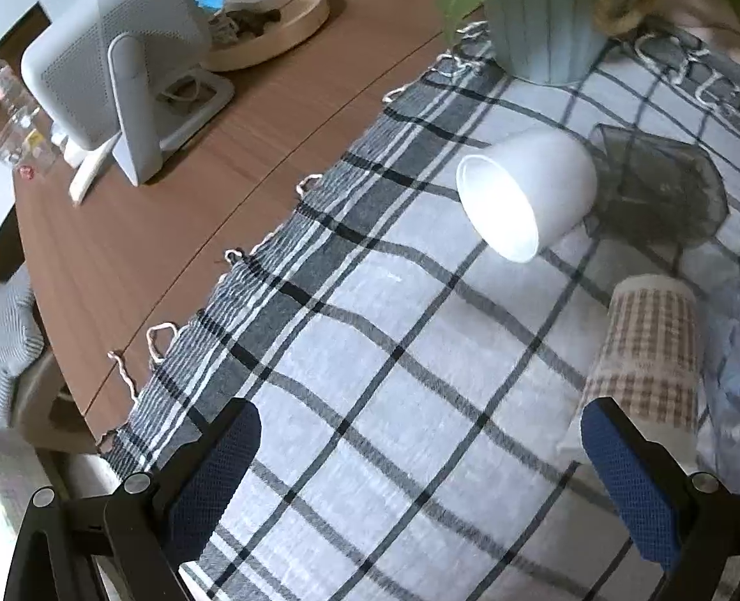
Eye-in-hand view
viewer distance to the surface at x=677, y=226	19.0 cm
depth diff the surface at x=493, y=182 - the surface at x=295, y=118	-12.5 cm
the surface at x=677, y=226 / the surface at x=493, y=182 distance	12.9 cm
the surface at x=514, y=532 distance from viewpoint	17.6 cm
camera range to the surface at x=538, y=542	17.1 cm
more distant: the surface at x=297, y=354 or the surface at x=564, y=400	The surface at x=297, y=354
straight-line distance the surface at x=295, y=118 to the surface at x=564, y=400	30.7 cm
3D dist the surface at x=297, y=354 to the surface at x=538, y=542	17.8 cm
